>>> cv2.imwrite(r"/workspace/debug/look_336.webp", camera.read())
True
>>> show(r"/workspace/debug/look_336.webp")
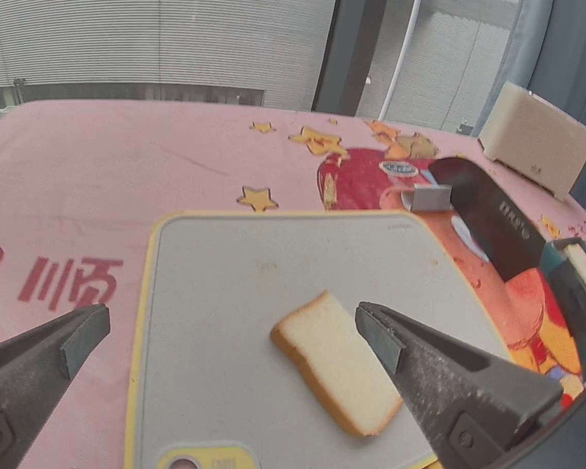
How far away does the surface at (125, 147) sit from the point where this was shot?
265 mm
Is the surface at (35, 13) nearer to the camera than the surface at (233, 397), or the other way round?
the surface at (233, 397)
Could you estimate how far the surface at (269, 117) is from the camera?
409 mm
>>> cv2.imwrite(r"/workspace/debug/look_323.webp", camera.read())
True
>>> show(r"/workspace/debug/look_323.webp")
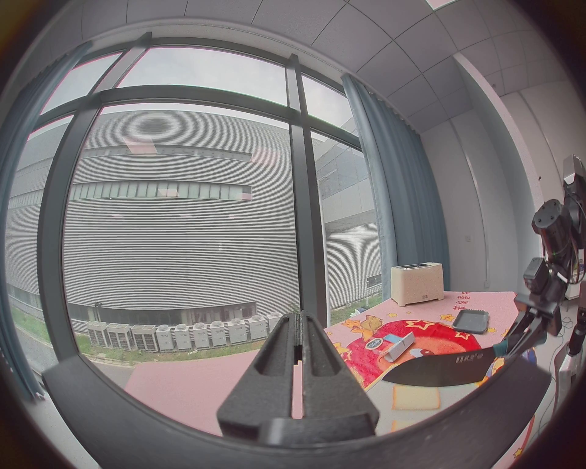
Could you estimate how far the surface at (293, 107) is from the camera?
968 mm
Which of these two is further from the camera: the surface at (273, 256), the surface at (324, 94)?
the surface at (324, 94)
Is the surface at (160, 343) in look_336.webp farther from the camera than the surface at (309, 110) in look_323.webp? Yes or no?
no
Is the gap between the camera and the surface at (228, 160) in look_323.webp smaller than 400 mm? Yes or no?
no
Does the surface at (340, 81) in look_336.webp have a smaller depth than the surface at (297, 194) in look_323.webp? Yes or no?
yes
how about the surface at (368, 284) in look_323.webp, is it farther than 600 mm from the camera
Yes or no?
yes
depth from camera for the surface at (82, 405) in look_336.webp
101 mm
